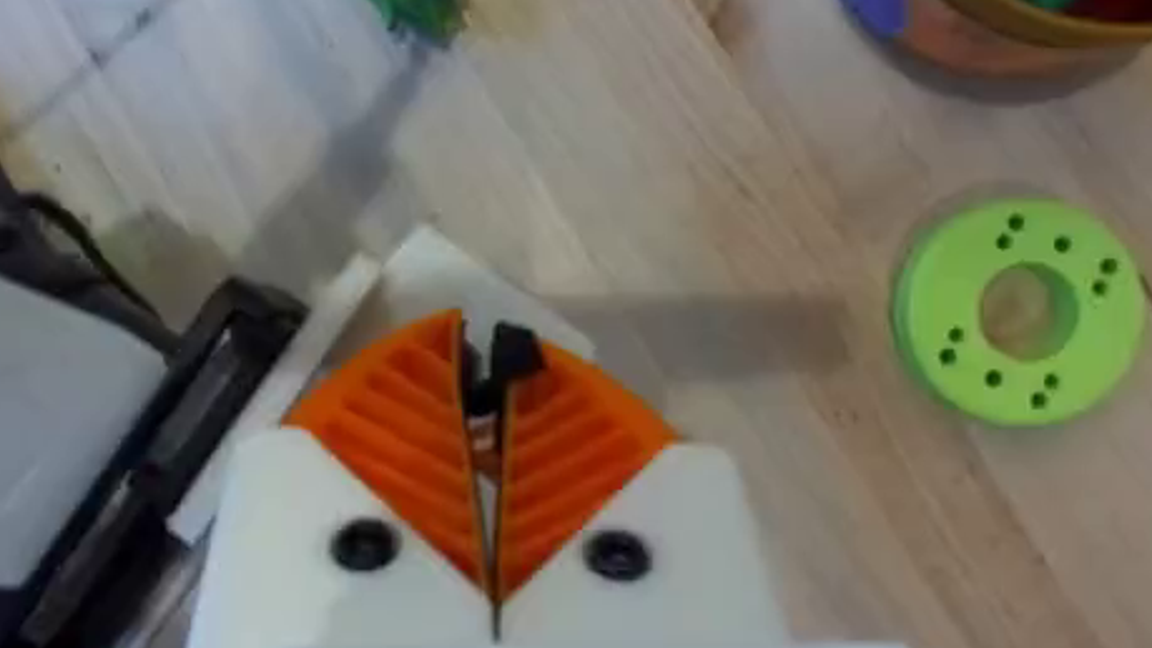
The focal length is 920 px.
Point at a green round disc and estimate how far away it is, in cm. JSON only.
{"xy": [1032, 242], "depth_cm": 35.3}
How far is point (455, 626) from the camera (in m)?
0.120
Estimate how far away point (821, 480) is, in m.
0.379
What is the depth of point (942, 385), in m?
0.356
